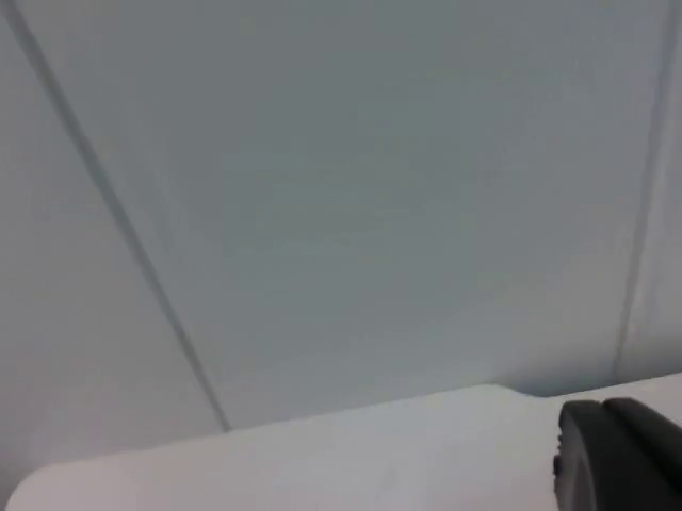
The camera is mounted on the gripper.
Prompt: Tell me the distance from the camera to the point at (46, 177).
Response: Close to 43.5 cm.

Prompt: Pick the nearer of the point at (34, 149) and the point at (189, 409).
Response: Looks like the point at (34, 149).

Prompt: How much is the distance from the point at (46, 177) to the point at (559, 376)?
Response: Looks like 49.7 cm.

Prompt: Depth to the point at (306, 203), please.
Response: 47.6 cm or so.

Prompt: Say which is nearer to the lens: the point at (188, 378) or the point at (629, 101).
Response: The point at (629, 101) is closest.

Prompt: Could you tell me how far apart the point at (188, 378) and the point at (189, 409) really are?
Response: ~4.7 cm

Prompt: what depth is the point at (559, 376) at
Response: It's 65.7 cm away.

Prompt: Give me the direct distance from the point at (629, 101) to the point at (306, 203).
Response: Roughly 23.5 cm.

